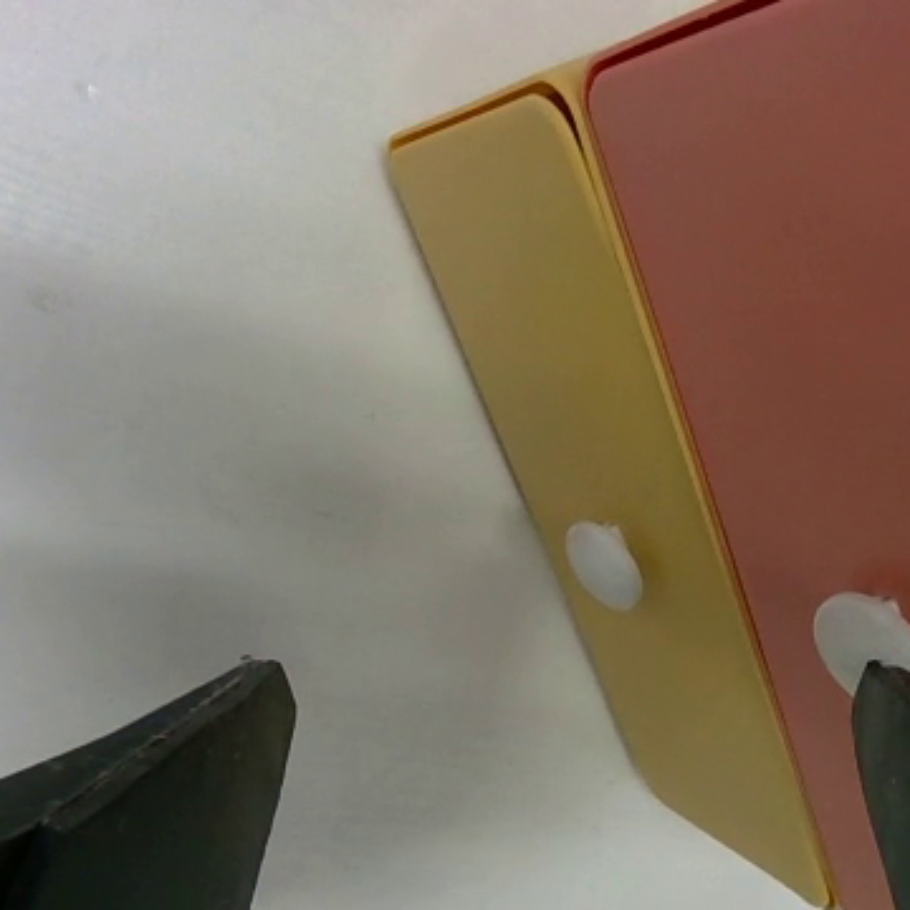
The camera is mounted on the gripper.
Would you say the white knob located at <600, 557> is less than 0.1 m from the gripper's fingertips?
Yes

